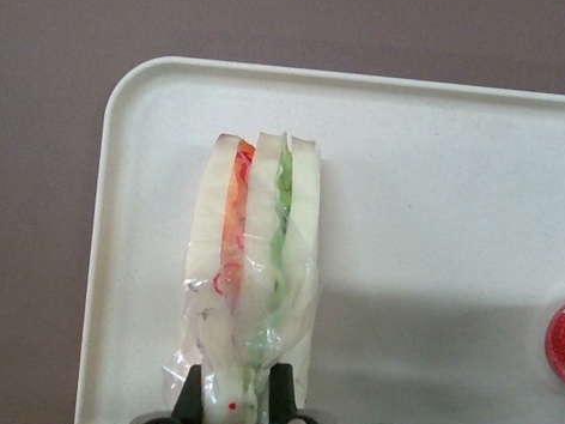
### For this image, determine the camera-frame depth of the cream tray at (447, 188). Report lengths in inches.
9.3in.

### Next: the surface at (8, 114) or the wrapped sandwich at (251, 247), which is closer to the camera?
The wrapped sandwich at (251, 247).

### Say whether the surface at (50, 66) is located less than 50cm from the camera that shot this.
Yes.

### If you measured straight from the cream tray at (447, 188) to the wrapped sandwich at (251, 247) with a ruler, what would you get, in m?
0.116m.

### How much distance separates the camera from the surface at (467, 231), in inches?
9.2in.

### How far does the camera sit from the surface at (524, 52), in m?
0.236m.

